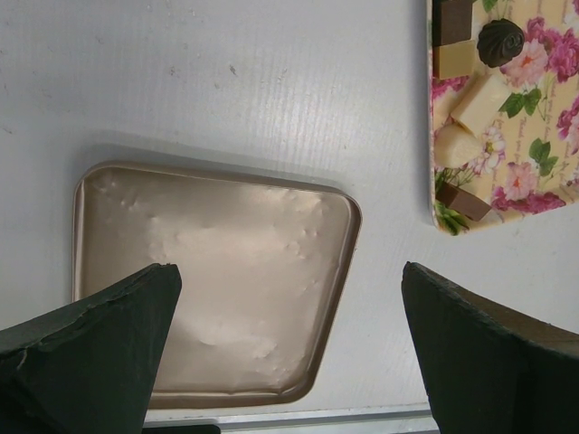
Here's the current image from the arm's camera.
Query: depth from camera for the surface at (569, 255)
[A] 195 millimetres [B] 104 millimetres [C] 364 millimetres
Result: C
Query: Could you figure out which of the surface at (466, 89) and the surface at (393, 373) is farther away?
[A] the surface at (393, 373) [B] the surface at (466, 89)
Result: A
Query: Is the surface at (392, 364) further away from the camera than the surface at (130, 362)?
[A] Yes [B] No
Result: A
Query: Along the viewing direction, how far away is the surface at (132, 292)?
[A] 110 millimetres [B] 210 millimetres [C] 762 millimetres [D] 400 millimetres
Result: A
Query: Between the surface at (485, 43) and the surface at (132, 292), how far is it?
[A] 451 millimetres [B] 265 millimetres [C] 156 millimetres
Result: B
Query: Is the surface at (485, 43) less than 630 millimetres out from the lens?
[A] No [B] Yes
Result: B
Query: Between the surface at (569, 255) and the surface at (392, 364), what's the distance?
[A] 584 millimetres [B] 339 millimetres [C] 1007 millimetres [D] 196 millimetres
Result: D
